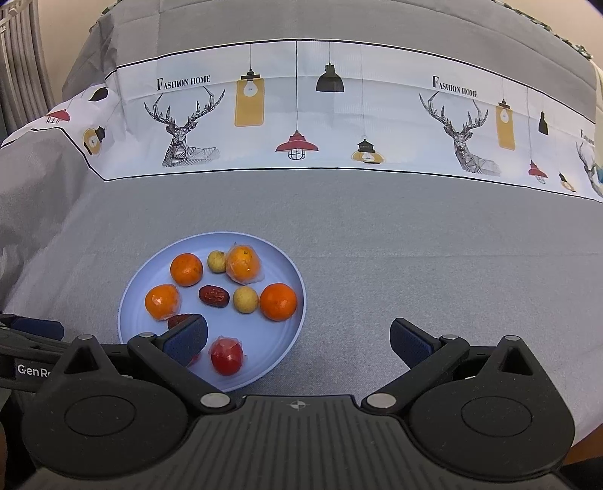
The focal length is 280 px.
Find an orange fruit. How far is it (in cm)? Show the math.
Pixel: (277, 300)
Opposite edges: (261, 293), (295, 310)
Span in pixels = sqrt((295 - 261)**2 + (310 - 293)**2) = 38 px
True span ~ 3.6 cm
Distance from the camera = focal length * true span / span in pixels = 280 * 3.6 / 38 = 26.5 cm
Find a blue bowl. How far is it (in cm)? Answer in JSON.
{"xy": [267, 341], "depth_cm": 25.7}
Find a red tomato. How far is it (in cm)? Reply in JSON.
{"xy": [225, 351], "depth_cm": 22.4}
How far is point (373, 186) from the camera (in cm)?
44.4
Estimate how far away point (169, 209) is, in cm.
40.9
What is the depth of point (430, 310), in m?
0.281
